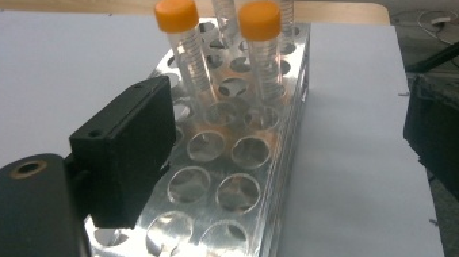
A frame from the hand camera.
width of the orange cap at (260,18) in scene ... 1.9 centimetres
